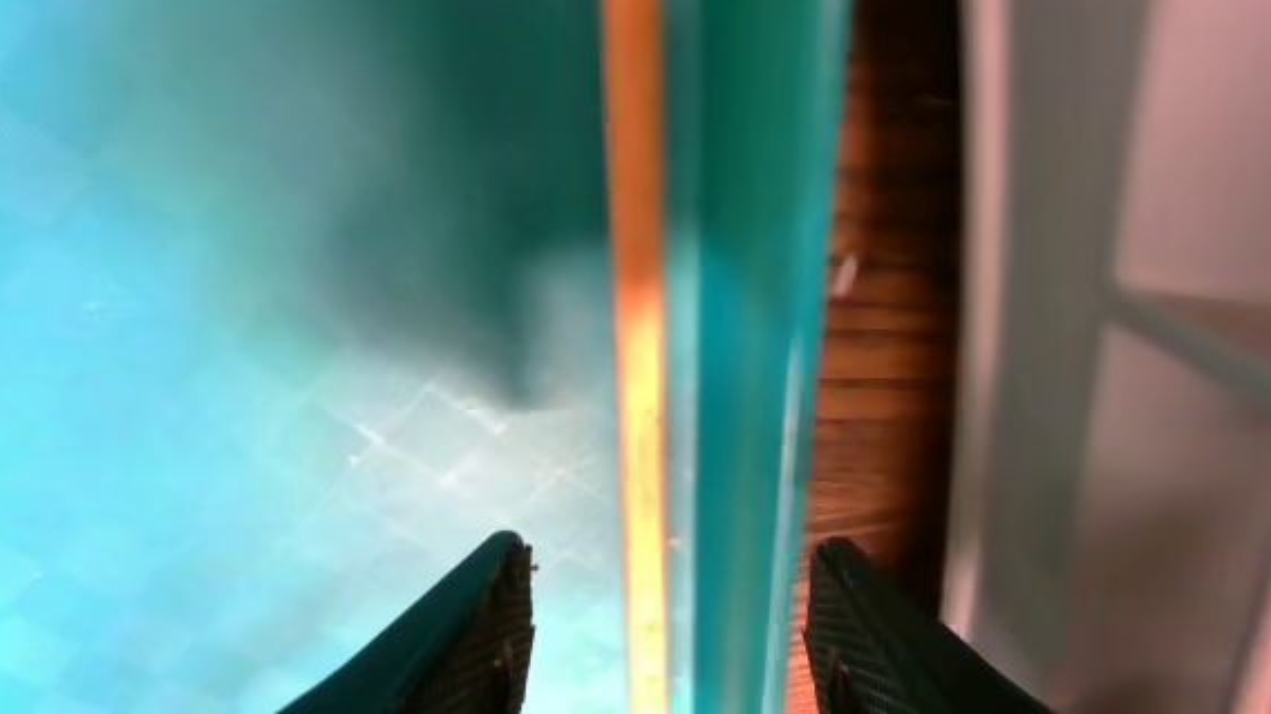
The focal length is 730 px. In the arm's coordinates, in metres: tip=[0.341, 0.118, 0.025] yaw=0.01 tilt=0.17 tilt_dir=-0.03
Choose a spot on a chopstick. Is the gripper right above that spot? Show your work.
Chopstick: pixel (636, 312)
Spot straight below the gripper: (639, 448)
Error right in the image ≈ 0.000 m
Error up in the image ≈ 0.025 m
Image right, in the arm's axes = (cos(yaw), sin(yaw)) = (cos(0.01), sin(0.01)) = (1.000, 0.010)
Image up, in the arm's axes = (-sin(yaw), cos(yaw)) = (-0.010, 1.000)
Move = error right · image right + error up · image up = 0.000 · (1.000, 0.010) + 0.025 · (-0.010, 1.000) = (0.000, 0.025) m
New position = tip + move = (0.341, 0.118) + (0.000, 0.025) = (0.341, 0.143) m
Distance to move = √(0.000² + 0.025²) = 0.025 m
Lined up (within 0.02 m)? 0.025 ≥ 0.02, so no
